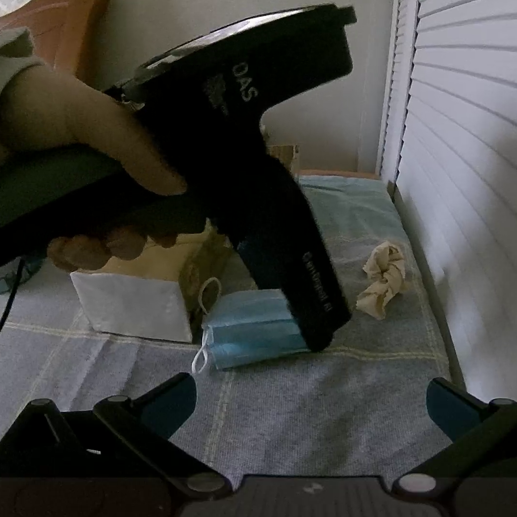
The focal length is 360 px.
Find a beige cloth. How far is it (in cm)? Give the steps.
Position in the image: (385, 268)
Edge pixels: (363, 269), (401, 291)
Size in the image = √((401 - 363)² + (291 - 269)²) = 44 px
Real size ≈ 3.6 cm
Distance from the camera = focal length · real size / size in the image = 360 · 3.6 / 44 = 29.5 cm
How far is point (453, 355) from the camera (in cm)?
26.4
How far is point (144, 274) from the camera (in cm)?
22.1
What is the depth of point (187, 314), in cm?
23.6
